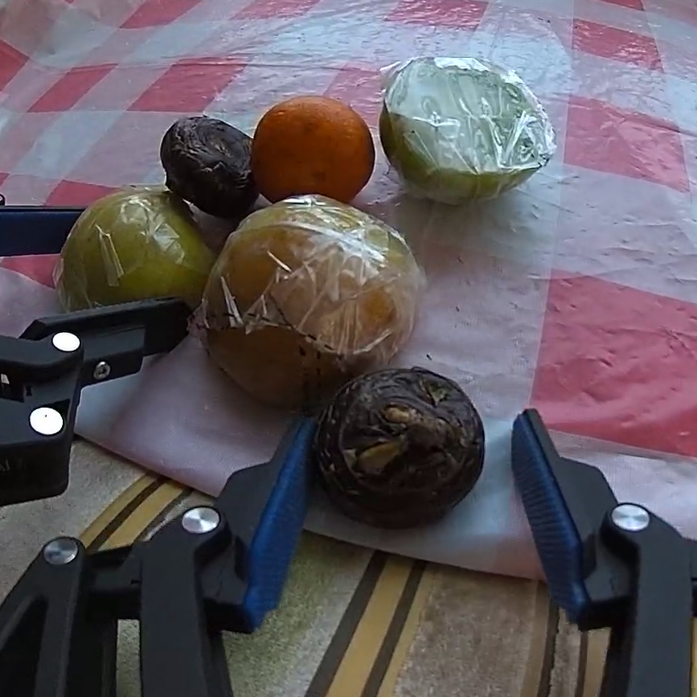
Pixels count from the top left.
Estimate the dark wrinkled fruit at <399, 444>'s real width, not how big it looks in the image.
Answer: 39 millimetres
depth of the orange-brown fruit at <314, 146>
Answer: 148 millimetres
